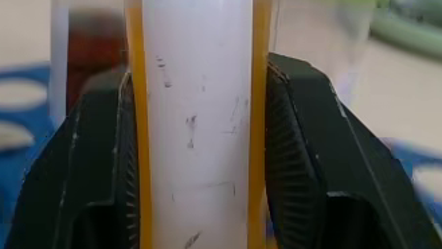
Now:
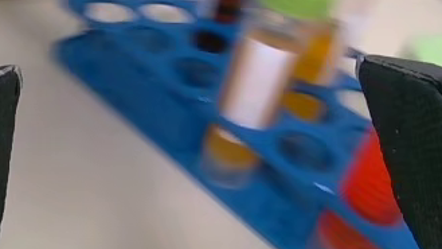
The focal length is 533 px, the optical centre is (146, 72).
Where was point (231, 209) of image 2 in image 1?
out of view
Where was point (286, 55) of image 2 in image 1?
hidden
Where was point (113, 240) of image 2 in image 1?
out of view
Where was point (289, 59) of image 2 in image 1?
hidden
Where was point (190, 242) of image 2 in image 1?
out of view
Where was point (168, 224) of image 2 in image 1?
out of view
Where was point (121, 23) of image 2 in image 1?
out of view
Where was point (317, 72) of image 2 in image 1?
hidden
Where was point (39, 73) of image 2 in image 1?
out of view
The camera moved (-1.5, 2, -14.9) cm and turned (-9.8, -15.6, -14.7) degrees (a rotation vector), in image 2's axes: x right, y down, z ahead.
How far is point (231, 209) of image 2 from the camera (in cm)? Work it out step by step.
In image 1: out of view, so can't triangulate
Depth ≈ 26.2 cm
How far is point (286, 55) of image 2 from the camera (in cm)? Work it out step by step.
In image 1: hidden, so can't triangulate
Depth ≈ 22.9 cm
